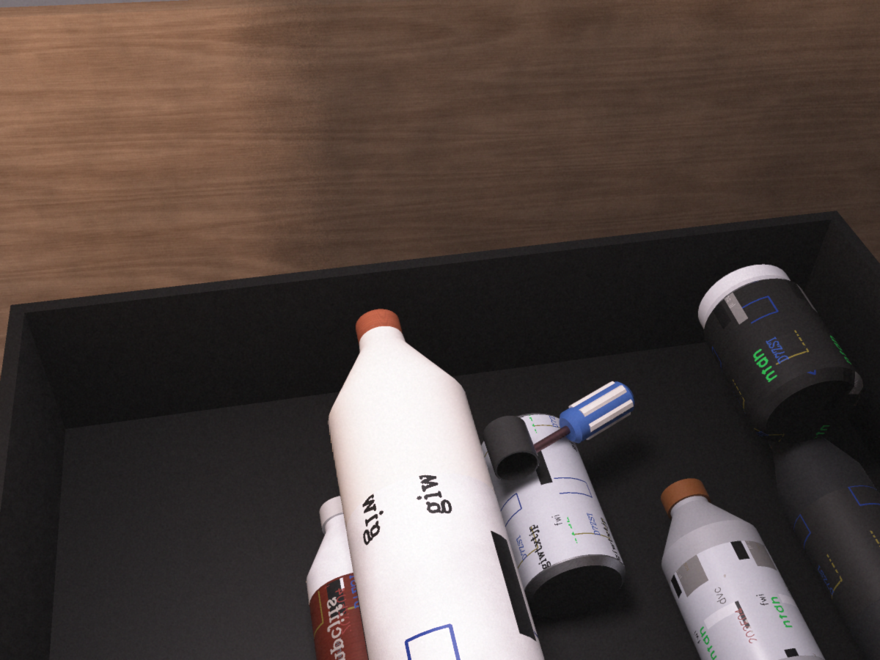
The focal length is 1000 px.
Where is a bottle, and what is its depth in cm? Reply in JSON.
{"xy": [422, 511], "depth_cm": 52.3}
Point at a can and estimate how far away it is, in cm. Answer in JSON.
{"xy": [558, 529], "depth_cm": 60.6}
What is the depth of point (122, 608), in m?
0.631
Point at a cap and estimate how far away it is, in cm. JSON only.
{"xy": [507, 443], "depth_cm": 61.3}
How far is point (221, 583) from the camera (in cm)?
64.6
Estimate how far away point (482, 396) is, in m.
0.771
